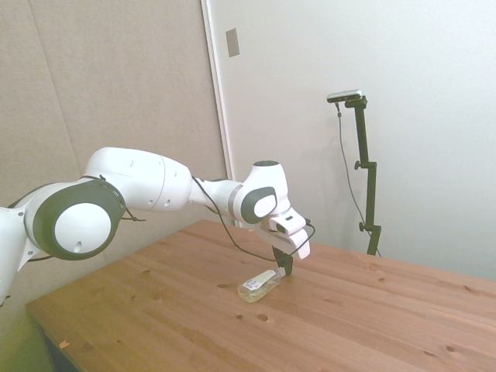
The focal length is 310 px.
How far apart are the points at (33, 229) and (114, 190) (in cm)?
11.3
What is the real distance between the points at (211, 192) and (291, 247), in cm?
25.0
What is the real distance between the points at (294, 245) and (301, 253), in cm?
2.7
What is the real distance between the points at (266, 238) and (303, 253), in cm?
14.1
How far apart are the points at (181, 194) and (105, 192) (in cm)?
14.8
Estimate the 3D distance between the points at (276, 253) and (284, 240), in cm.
9.4
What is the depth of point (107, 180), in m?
0.48
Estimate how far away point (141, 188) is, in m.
0.51
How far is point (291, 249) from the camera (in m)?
0.79
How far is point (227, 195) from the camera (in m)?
0.74
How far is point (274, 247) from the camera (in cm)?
88.1
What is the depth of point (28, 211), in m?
0.43
